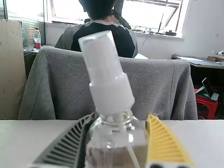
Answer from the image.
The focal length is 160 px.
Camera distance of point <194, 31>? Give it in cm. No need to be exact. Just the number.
244
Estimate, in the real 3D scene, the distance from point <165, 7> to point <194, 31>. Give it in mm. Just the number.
570
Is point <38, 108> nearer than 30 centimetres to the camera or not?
nope
